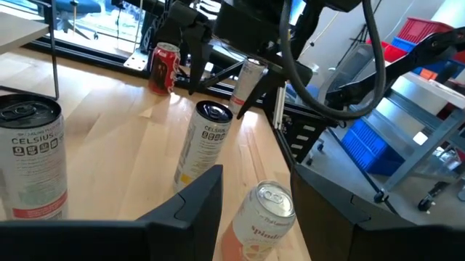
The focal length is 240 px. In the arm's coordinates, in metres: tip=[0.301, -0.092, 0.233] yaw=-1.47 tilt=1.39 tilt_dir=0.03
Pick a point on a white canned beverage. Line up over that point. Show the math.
White canned beverage: at (212, 116)
Where the gripper would land: below the image
Offset right in the image ~ -0.013 m
Offset up in the image ~ 0.191 m
Image right, in the arm's axes = (cos(yaw), sin(yaw)) = (cos(-1.47), sin(-1.47)) = (0.101, -0.995)
Image up, in the arm's axes = (-sin(yaw), cos(yaw)) = (0.995, 0.101)
Move = offset right * image right + offset up * image up = -0.013 * (0.101, -0.995) + 0.191 * (0.995, 0.101) = (0.189, 0.032) m
New position = tip + move = (0.301, -0.092) + (0.189, 0.032) = (0.490, -0.060) m
Distance to move = sqrt(0.189**2 + 0.032**2) = 0.192 m
Lined up to begin with (within 0.02 m)? 0.192 >= 0.02, so no
